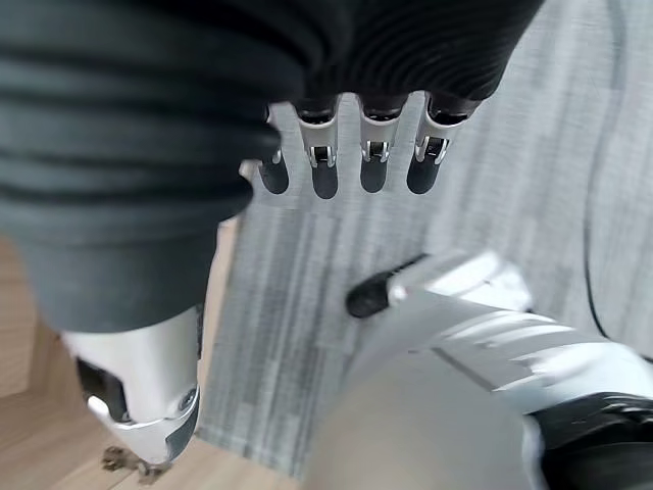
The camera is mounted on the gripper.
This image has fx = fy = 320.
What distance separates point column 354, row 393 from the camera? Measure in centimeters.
20.9 centimeters

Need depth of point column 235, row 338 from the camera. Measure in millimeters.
678 millimeters

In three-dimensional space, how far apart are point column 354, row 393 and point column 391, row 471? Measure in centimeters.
5.8 centimeters

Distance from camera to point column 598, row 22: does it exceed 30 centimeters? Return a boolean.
True

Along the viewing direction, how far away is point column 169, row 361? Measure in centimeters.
7.4 centimeters

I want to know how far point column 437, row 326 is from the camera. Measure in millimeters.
252 millimeters

